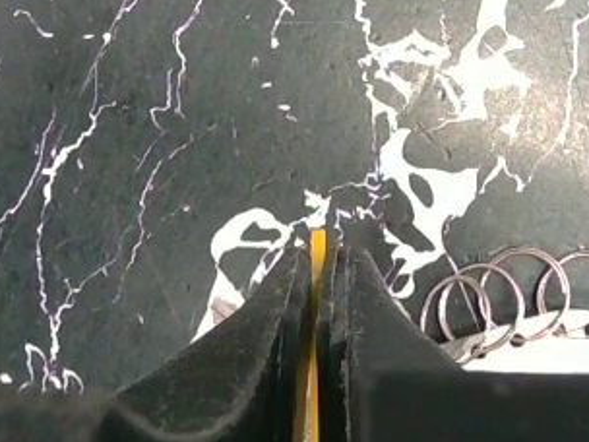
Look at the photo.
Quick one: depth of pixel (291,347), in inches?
4.2 inches.

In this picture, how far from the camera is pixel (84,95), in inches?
8.5 inches.

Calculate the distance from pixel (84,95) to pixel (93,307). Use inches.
2.3 inches.

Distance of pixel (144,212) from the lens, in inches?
8.5 inches.

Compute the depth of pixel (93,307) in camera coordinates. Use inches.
8.7 inches.

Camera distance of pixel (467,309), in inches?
7.9 inches.

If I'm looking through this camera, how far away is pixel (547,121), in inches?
7.6 inches.

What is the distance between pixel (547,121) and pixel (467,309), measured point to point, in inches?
2.1 inches.

